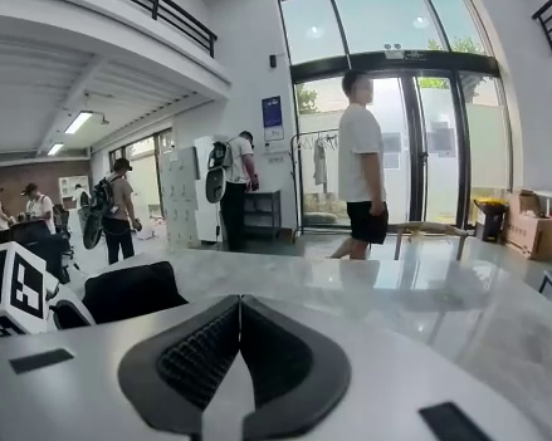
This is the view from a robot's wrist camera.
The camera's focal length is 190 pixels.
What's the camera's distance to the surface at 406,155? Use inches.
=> 93.6
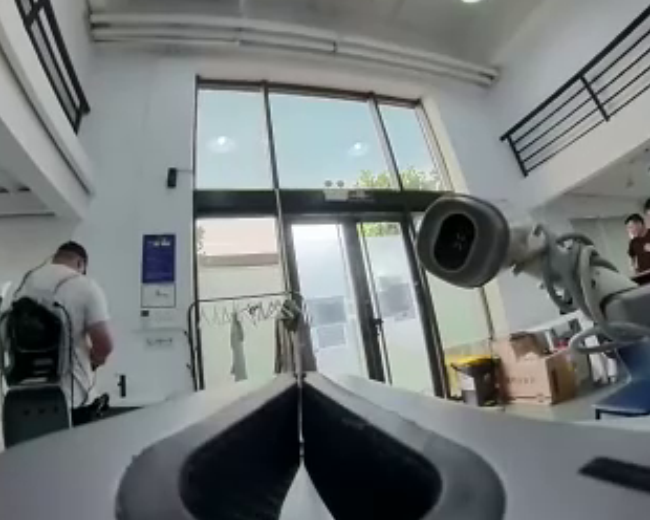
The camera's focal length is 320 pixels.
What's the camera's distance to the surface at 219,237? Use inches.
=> 116.0
